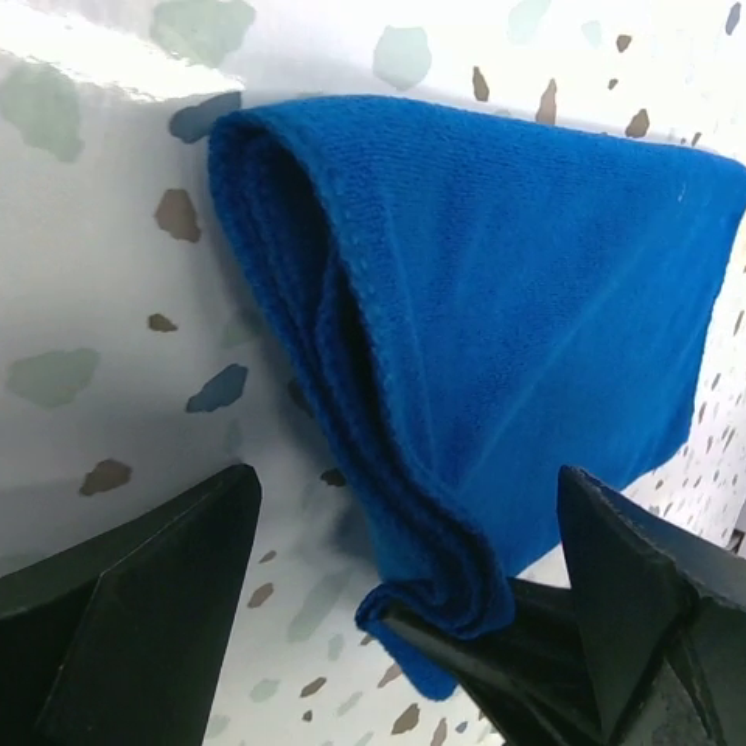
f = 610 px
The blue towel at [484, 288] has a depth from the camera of 17.2 centimeters.
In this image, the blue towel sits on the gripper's right.
